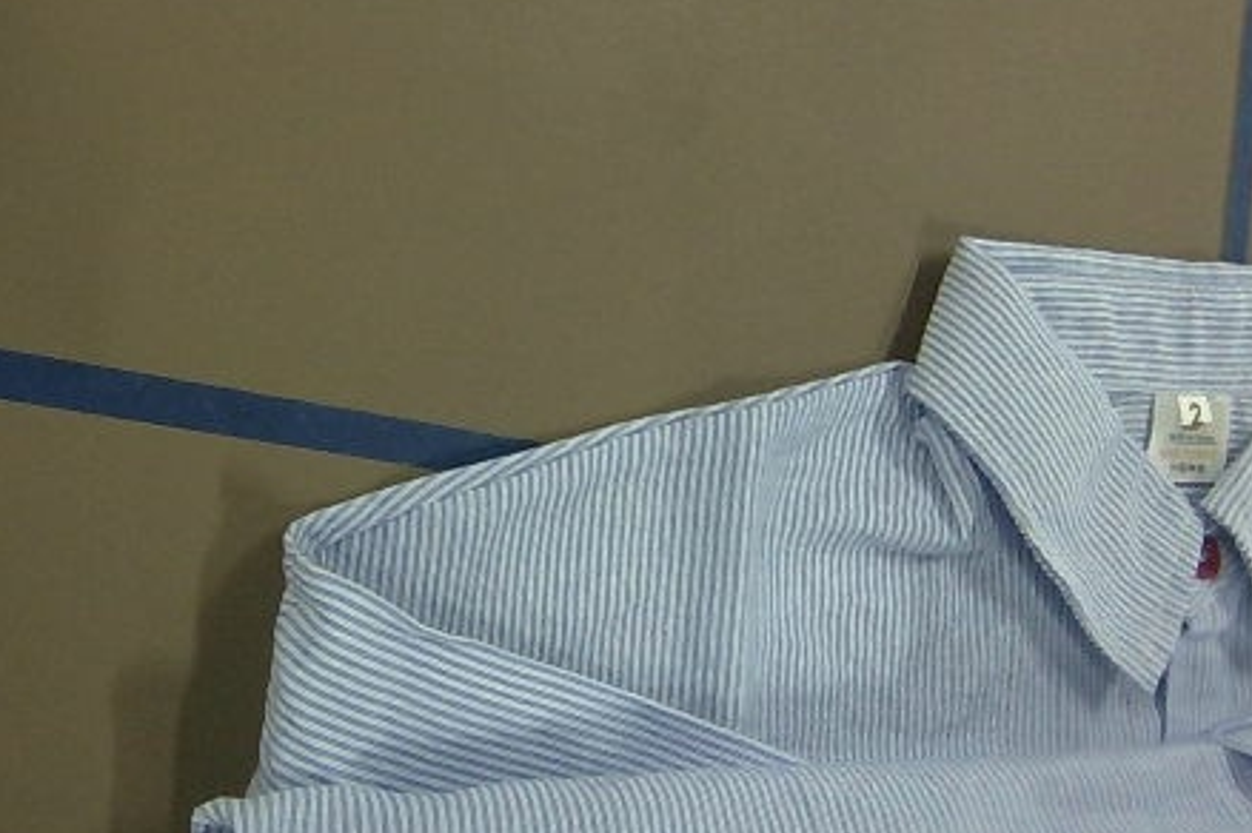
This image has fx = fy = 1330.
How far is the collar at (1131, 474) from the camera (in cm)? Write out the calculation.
Physical size ≈ 10.7 cm
Edge pixels: (1115, 663), (1151, 256)
Size in the image = √((1151 - 1115)² + (663 - 256)²) = 409 px
Depth = focal length × physical size / size in the image = 1330 × 10.7 / 409 = 34.8 cm
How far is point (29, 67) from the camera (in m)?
0.267
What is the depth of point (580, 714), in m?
0.289
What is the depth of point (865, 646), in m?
0.328
